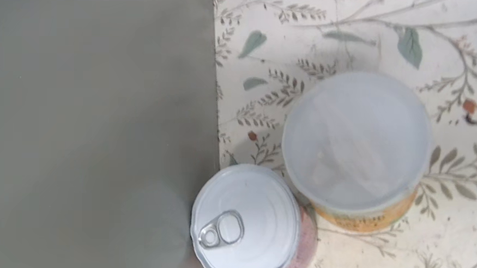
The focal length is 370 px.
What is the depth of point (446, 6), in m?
0.277
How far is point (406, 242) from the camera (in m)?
0.247
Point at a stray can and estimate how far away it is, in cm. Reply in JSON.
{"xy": [248, 223], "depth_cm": 23.7}
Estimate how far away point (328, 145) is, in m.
0.204
